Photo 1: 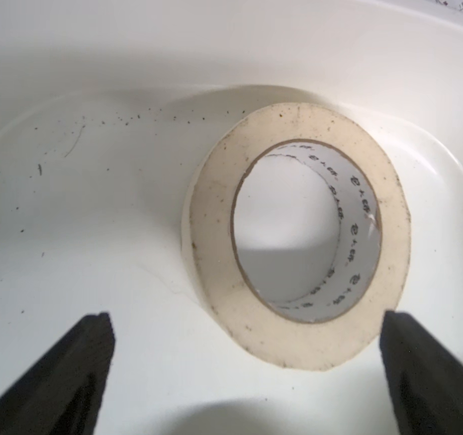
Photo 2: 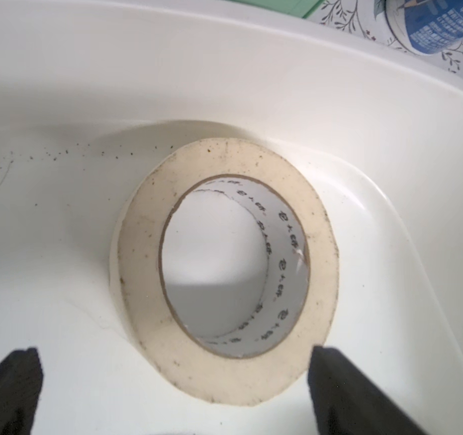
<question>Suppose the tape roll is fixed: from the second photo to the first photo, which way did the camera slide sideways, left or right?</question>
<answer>left</answer>
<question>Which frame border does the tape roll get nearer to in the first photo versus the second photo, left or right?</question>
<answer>right</answer>
